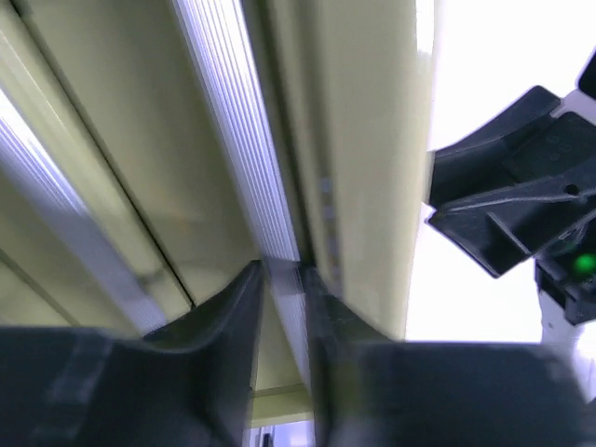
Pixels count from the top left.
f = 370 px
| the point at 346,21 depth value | 0.083 metres |
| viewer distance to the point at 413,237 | 0.123 metres |
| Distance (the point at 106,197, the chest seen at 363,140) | 0.093 metres |
